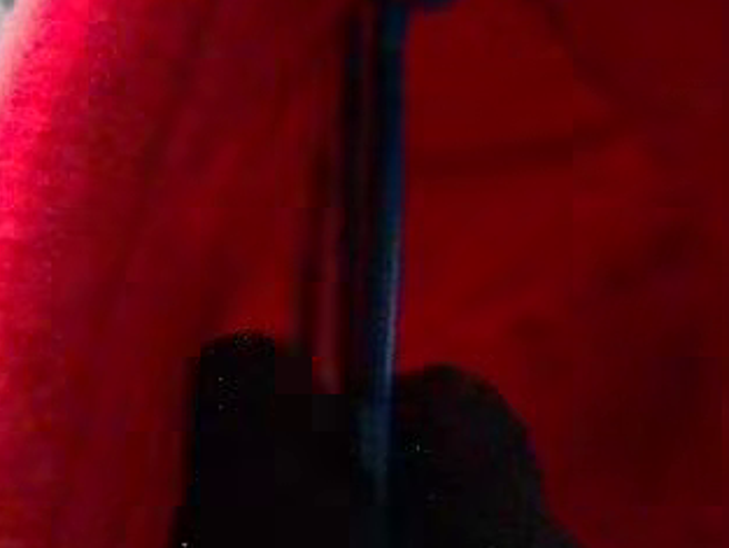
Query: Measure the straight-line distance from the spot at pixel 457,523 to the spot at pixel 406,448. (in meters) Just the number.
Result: 0.011
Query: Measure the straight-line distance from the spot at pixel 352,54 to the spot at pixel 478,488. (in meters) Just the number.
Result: 0.041
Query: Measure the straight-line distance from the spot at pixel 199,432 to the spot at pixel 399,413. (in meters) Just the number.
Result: 0.018
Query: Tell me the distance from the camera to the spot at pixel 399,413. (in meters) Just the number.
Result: 0.083
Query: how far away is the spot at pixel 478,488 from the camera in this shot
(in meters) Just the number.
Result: 0.072
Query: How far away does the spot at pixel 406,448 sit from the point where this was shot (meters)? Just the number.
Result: 0.078
